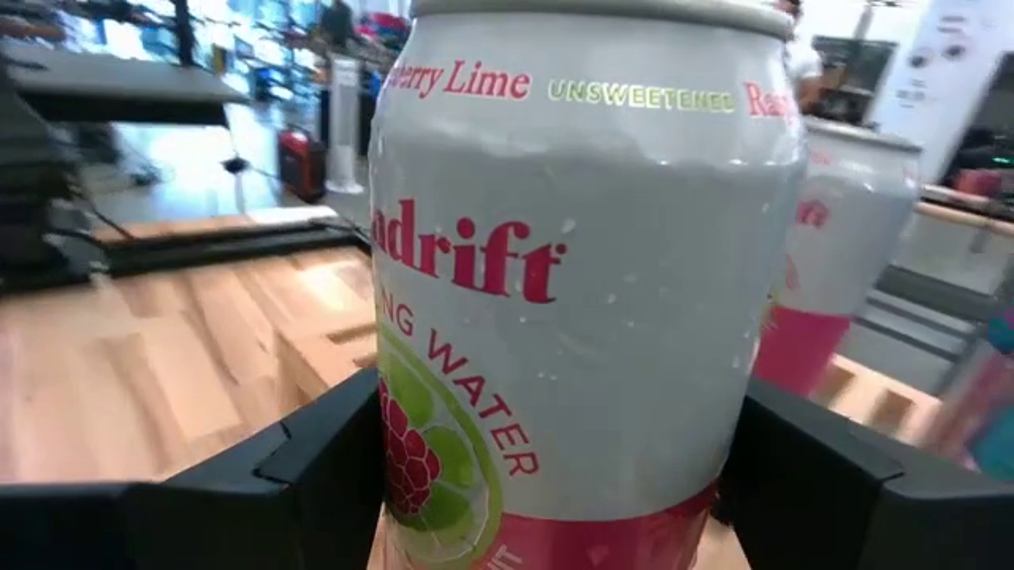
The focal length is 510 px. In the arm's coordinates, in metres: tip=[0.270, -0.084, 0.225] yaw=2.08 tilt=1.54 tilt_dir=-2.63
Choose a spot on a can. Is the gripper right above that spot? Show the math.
Can: pixel (587, 168)
Where the gripper would land: below the image
Offset right in the image: about -0.008 m
Offset up in the image: about -0.038 m, ignoring height (the point only appears above the landing spot because of the viewpoint)
Image right, in the arm's axes = (cos(yaw), sin(yaw)) = (cos(2.08), sin(2.08)) = (-0.487, 0.873)
Image up, in the arm's axes = (-sin(yaw), cos(yaw)) = (-0.873, -0.487)
Move = offset right * image right + offset up * image up = -0.008 * (-0.487, 0.873) + (-0.038) * (-0.873, -0.487) = (0.037, 0.012) m
New position = tip + move = (0.270, -0.084) + (0.037, 0.012) = (0.307, -0.072) m
Length of the move = sqrt(0.037^2 + 0.012^2) = 0.039 m
Lined up (within 0.02 m)? 0.039 >= 0.02, so no
